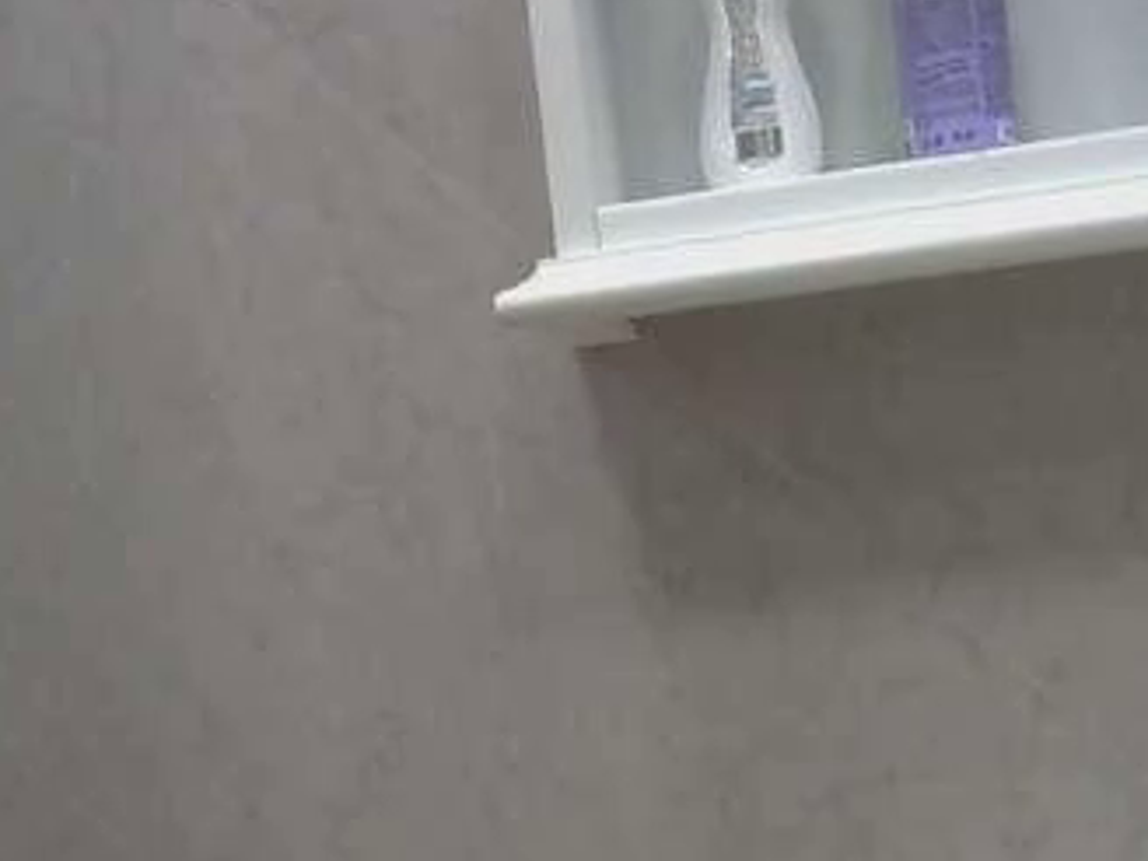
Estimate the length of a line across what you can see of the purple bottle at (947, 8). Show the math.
Real size: about 4.1 cm
Edge pixels: (896, 13), (1001, 3)
Apparent size = sqrt((1001 - 896)^2 + (13 - 3)^2) = 105 px
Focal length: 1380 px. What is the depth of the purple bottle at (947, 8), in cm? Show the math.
Depth = focal length * real size / apparent size = 1380 * 4.1 / 105 = 53.9 cm
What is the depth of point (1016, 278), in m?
0.602
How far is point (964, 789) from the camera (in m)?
0.632
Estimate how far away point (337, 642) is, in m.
0.681
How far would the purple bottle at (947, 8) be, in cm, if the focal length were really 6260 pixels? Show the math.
Depth = focal length * real size / apparent size = 6260 * 4.1 / 105 = 244.4 cm
